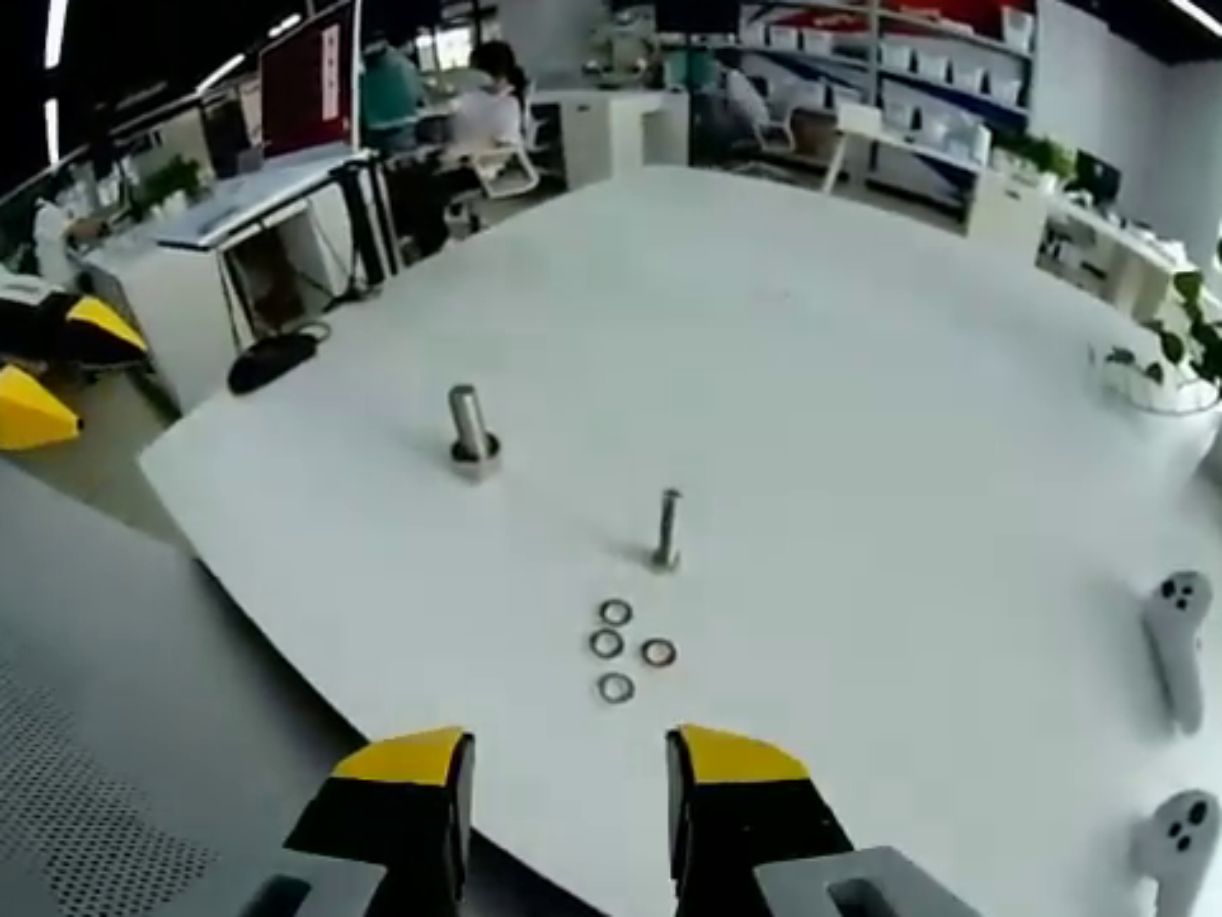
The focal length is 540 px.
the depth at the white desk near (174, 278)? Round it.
approximately 149 cm
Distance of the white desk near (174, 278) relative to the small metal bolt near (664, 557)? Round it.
approximately 204 cm
